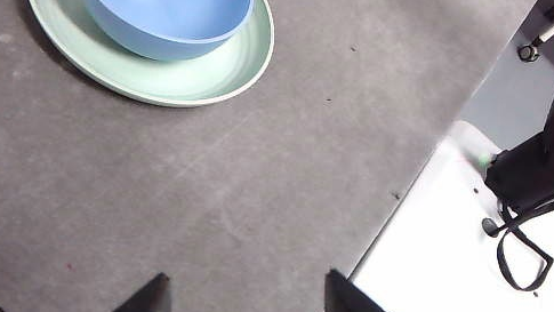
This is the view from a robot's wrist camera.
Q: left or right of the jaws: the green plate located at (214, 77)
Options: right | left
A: left
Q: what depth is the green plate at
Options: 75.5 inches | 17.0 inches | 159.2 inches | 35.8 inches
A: 17.0 inches
